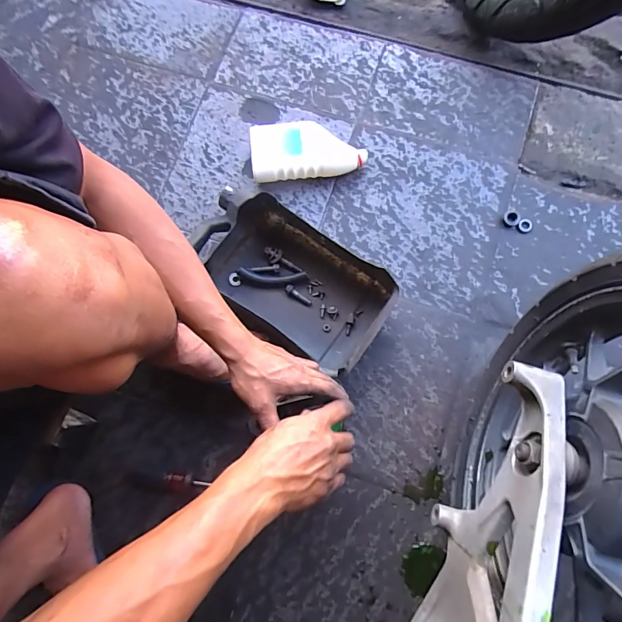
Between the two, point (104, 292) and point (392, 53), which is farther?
point (392, 53)

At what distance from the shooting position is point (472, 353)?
25.63 inches

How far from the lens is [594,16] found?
0.581 meters

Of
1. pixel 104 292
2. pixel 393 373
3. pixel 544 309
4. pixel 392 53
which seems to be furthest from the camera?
pixel 392 53

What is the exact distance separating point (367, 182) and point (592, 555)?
0.585 metres

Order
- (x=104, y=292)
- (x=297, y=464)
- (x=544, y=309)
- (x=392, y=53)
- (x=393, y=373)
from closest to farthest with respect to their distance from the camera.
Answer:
(x=104, y=292), (x=297, y=464), (x=544, y=309), (x=393, y=373), (x=392, y=53)

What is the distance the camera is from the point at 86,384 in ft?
0.974

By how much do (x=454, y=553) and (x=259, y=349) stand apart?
31.0cm

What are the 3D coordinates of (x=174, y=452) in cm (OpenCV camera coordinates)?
(-21.8, 22.6, 63.7)

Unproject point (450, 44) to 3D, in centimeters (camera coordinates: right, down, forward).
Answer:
(27.5, -52.6, 78.5)

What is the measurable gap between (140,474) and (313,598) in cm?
32.0

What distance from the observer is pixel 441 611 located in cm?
41.1

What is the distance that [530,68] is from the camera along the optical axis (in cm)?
74.5

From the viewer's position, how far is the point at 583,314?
456 millimetres

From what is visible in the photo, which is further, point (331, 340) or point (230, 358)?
point (331, 340)

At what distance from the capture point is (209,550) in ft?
1.013

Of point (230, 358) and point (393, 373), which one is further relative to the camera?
point (393, 373)

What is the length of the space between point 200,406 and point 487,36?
0.846 m

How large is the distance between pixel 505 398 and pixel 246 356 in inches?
14.49

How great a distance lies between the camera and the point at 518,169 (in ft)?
2.276

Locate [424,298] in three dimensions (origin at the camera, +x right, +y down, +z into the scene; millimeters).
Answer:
(190, -21, 666)

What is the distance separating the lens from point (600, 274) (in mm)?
424

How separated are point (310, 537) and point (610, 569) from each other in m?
0.395
